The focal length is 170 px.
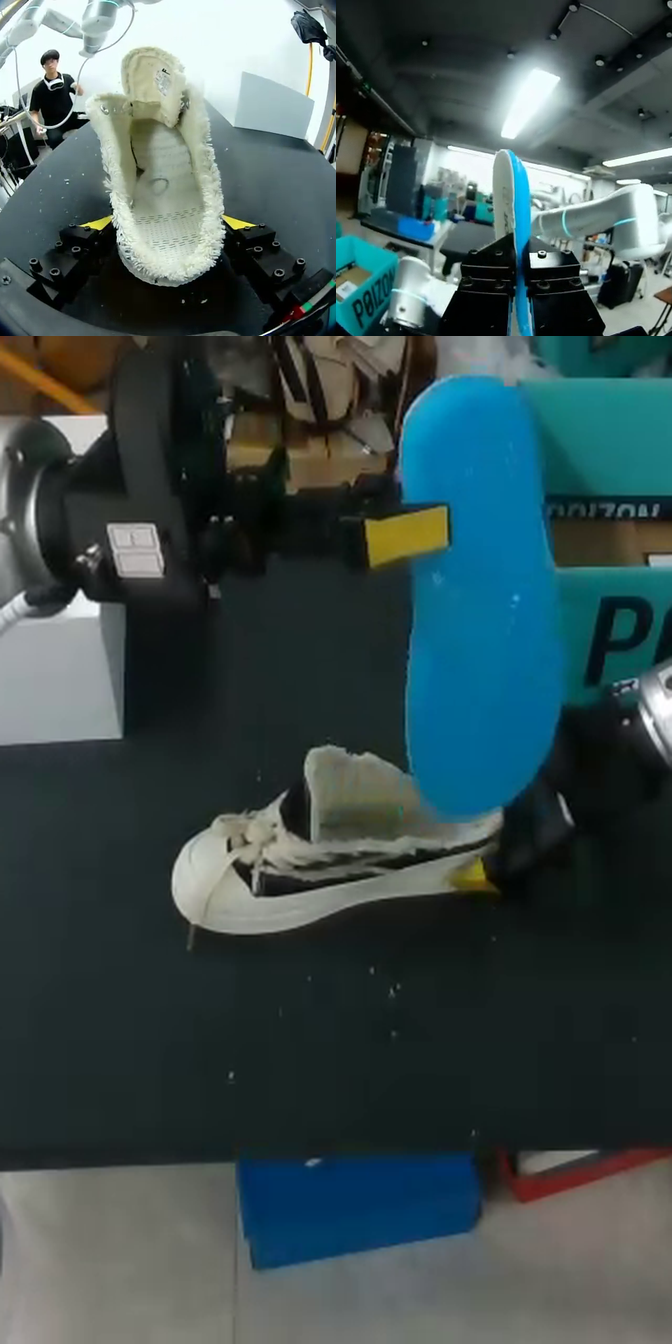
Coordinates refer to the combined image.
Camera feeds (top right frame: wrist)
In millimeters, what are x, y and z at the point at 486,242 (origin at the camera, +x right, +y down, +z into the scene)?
(-183, 722, 1585)

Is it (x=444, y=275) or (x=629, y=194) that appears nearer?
(x=629, y=194)

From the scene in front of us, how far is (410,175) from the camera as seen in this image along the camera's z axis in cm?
166.0

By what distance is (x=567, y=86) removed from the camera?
2.35 m

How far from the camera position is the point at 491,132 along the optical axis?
482.0 centimetres

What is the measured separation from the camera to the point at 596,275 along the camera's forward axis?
5.447 feet

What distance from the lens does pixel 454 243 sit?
1.35 metres

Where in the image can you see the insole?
(513,210)

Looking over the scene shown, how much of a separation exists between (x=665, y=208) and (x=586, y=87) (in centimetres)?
512.8

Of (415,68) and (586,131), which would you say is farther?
(586,131)

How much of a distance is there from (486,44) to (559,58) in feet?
3.31

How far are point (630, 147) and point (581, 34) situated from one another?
9.874 ft

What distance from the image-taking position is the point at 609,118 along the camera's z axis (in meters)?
2.44

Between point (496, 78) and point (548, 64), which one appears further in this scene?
point (496, 78)

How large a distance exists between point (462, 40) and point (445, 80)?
3.508ft

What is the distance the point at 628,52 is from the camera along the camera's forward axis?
125.7 centimetres

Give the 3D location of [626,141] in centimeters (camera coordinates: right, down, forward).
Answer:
(260.3, -60.4, 304.2)

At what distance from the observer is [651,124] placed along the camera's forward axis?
2.35 metres
